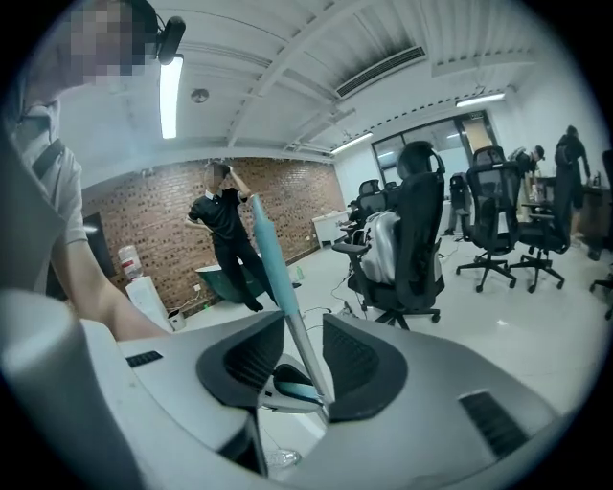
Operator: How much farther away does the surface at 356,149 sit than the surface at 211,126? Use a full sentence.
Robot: The depth gap between the surface at 211,126 and the farther surface at 356,149 is 2.13 m.
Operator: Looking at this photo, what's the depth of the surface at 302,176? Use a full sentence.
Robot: The range from the camera to the surface at 302,176 is 3.49 m.
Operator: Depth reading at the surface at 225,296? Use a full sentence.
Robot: From where the picture was taken, the surface at 225,296 is about 1.95 m away.
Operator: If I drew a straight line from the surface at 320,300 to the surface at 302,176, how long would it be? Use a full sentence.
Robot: The distance from the surface at 320,300 to the surface at 302,176 is 3.05 m.
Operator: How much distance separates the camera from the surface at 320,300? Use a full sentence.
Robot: The range from the camera to the surface at 320,300 is 1.55 m.
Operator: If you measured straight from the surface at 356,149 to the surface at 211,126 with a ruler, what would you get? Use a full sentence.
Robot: The real-world distance between the surface at 356,149 and the surface at 211,126 is approximately 3.91 m.
